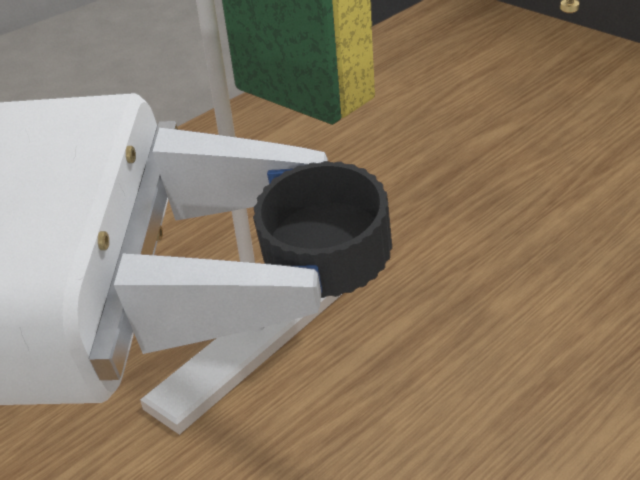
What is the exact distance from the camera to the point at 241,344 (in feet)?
1.736

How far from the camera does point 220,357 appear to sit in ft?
1.712

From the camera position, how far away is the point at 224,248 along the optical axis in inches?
24.46

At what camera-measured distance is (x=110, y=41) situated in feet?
8.131

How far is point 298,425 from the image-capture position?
0.493 m

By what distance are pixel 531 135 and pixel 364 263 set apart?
498 millimetres

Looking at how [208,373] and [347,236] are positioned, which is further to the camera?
[208,373]

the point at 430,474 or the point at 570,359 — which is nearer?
the point at 430,474

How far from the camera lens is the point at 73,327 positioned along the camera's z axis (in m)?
0.215

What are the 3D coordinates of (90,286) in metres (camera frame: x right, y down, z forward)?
(-0.057, 0.011, 0.224)

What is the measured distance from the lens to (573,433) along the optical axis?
0.475 metres

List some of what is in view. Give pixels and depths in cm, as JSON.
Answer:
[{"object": "cap", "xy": [325, 221], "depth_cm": 25.9}]

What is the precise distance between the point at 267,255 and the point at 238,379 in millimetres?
288

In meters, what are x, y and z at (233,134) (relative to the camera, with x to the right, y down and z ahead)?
(-0.043, -0.053, 0.456)

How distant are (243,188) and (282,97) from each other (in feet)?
0.507

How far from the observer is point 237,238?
496 millimetres

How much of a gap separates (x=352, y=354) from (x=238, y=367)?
0.068 meters

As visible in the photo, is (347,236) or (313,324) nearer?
(347,236)
